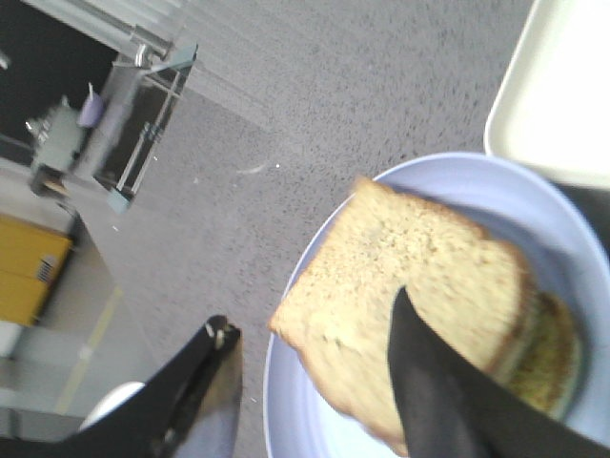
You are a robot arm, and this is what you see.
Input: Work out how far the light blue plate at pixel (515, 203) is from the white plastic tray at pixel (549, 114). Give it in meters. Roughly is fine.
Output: 0.06m
